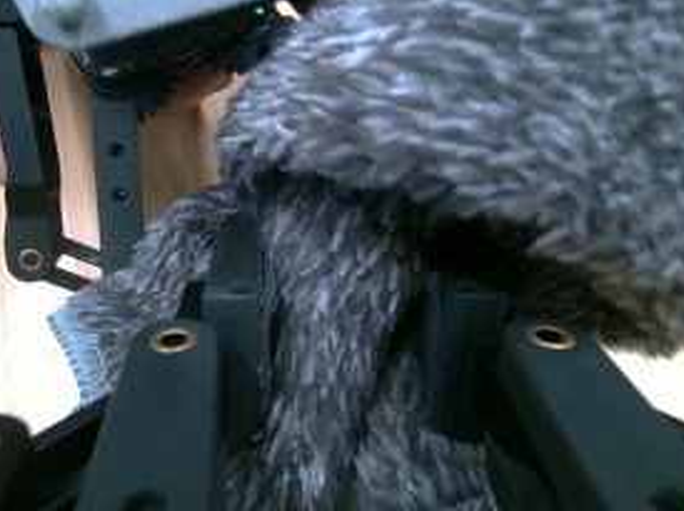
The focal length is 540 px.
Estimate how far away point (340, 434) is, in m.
0.074
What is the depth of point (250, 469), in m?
0.075
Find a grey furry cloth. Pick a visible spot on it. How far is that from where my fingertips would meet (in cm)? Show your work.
Where the fingertips would meet: pixel (329, 243), depth ≈ 11.2 cm
Grey furry cloth: pixel (535, 81), depth ≈ 6.5 cm
Forward = object depth − fingertip depth = 6.5 − 11.2 = -4.7 cm
Right of the fingertips ≈ 2.1 cm
Down from the fingertips ≈ -2.2 cm
Total distance = √(forward² + right² + down²) = √((-4.7)² + 2.1² + (-2.2)²) = 5.6 cm
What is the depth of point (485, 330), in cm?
7.2
